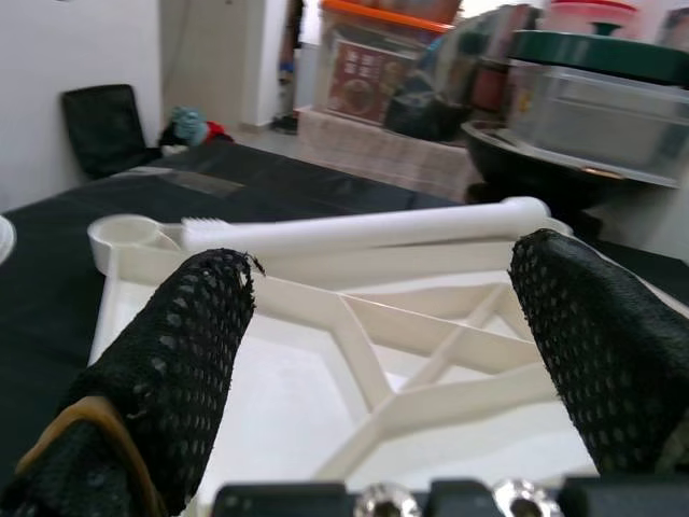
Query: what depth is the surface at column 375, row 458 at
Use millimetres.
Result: 228
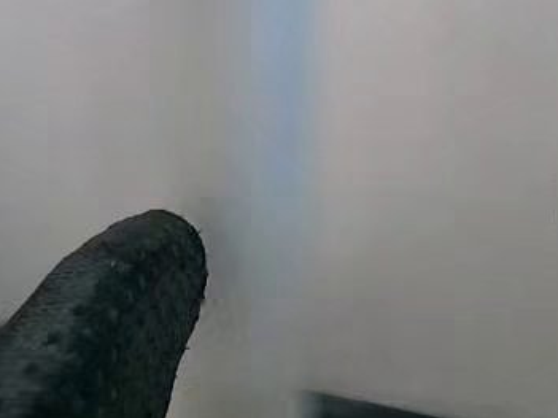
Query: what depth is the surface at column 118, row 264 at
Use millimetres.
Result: 79
